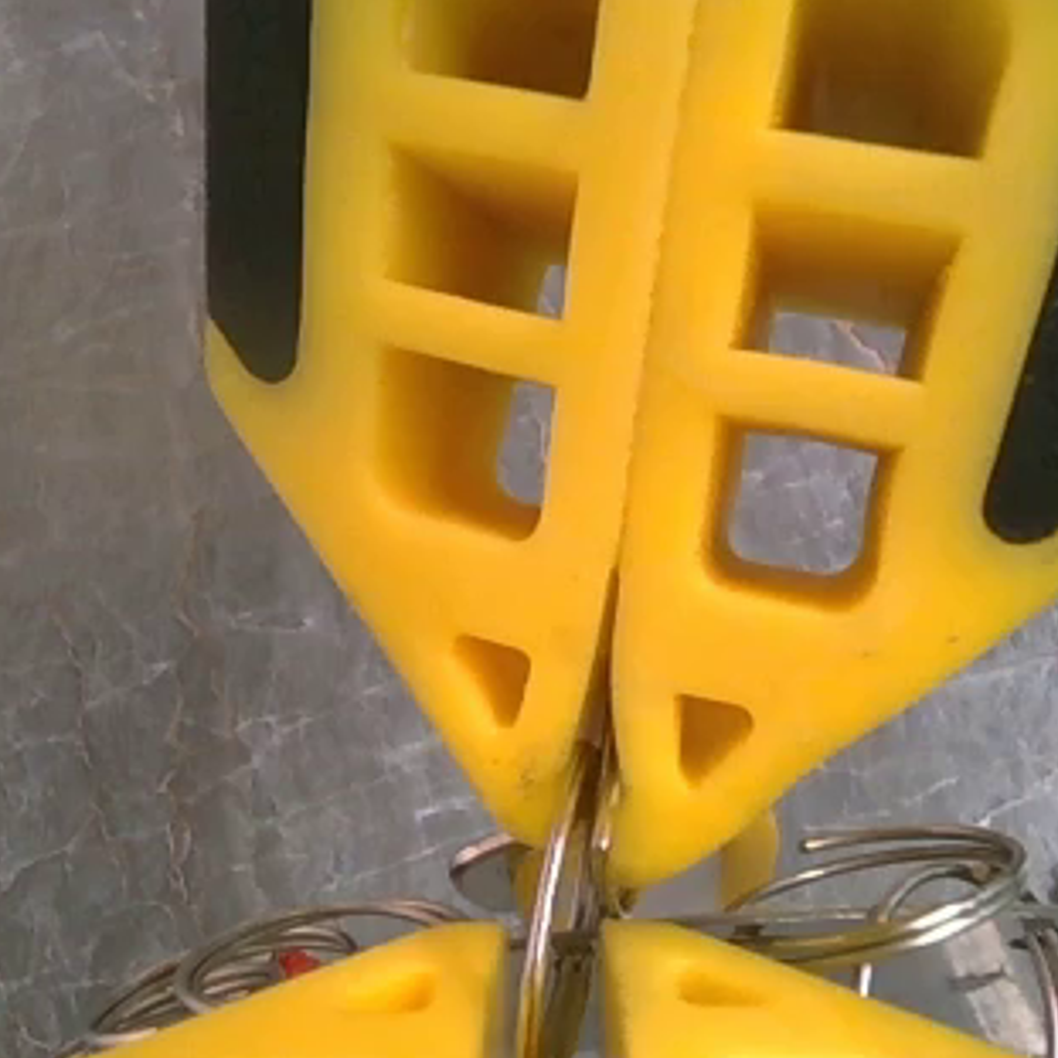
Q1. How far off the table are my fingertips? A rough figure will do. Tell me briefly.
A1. I'd estimate 15 centimetres.

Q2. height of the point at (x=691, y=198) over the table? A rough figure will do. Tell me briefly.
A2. It's 20 centimetres up.

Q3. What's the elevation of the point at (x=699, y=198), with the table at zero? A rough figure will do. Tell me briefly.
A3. Its height is 20 centimetres.

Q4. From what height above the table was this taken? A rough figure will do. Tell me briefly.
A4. It's 25 centimetres up.

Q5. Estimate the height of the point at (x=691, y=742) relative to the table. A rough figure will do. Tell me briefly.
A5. It's 17 centimetres up.

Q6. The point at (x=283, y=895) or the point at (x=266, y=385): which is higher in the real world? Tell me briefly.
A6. It's the point at (x=266, y=385).

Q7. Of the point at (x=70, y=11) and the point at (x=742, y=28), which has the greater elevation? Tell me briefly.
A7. It's the point at (x=742, y=28).

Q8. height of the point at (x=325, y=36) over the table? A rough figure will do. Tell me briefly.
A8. Its height is 20 centimetres.

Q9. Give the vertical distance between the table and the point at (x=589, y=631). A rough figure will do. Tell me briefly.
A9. It's 18 centimetres up.

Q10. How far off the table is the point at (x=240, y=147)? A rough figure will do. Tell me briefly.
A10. It's 20 centimetres up.

